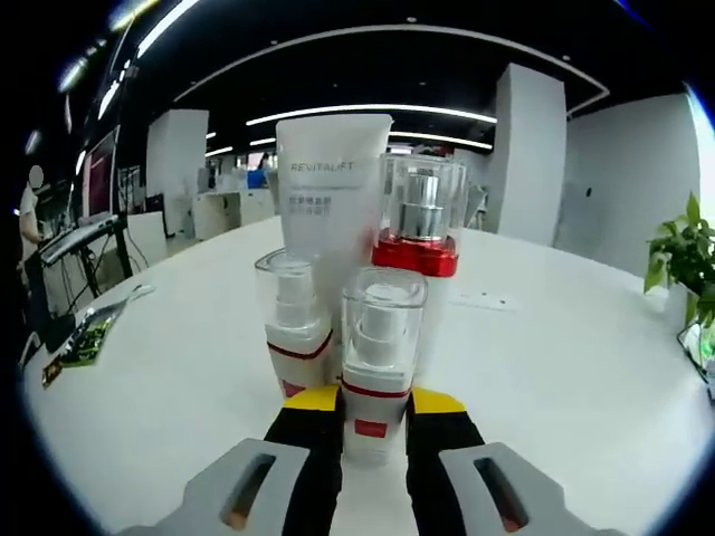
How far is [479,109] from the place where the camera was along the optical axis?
3.191 meters

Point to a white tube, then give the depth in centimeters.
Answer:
[331,212], 10.5 centimeters

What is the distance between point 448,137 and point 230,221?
4.458 m

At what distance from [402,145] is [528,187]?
10.779 feet

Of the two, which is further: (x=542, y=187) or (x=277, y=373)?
(x=542, y=187)

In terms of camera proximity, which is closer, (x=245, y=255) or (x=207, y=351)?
(x=207, y=351)

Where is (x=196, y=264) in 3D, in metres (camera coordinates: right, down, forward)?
(-0.362, -0.033, 0.387)

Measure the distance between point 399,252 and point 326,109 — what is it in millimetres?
5228

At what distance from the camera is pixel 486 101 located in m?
2.847

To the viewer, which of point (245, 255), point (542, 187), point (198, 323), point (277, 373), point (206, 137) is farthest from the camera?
point (206, 137)

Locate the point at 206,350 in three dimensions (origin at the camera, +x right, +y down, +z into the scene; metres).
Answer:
(-0.172, 0.072, 0.193)

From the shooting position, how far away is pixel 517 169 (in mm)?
1943

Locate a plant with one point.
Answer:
(687, 240)

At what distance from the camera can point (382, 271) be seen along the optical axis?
97mm

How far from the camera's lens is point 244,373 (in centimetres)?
17.7

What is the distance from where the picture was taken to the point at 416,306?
0.080 m

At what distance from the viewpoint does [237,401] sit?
0.148 metres

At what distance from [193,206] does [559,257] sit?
3821 mm

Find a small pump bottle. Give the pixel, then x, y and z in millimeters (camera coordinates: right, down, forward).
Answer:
(380, 364), at (3, 31, 83)

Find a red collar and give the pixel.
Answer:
(419,240)

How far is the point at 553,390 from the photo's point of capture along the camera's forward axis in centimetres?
16.5
